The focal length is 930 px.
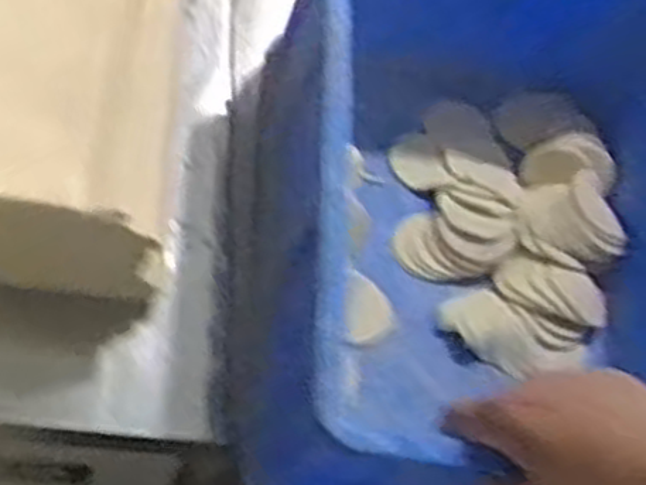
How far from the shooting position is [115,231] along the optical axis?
27.20 inches

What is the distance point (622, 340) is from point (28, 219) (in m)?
0.53

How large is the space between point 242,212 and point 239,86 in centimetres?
15.0

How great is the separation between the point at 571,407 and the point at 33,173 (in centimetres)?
39.5

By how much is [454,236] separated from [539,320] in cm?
10.0

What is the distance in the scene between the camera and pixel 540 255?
0.90m

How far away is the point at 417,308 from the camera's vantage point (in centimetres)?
86.6

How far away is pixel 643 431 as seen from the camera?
0.53 metres

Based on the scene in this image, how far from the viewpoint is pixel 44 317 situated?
80.3 cm

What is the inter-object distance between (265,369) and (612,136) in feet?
1.27

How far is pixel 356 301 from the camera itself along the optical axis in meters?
0.84

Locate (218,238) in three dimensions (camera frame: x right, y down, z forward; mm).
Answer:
(-98, -4, 863)

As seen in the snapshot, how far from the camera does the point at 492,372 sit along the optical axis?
86.2 centimetres

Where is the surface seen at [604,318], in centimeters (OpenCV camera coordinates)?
(23.4, 6.7, 90.8)

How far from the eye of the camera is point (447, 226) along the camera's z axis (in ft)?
2.93

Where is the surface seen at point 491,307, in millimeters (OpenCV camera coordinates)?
(137, 57, 875)

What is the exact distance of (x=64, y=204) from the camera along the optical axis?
0.68m
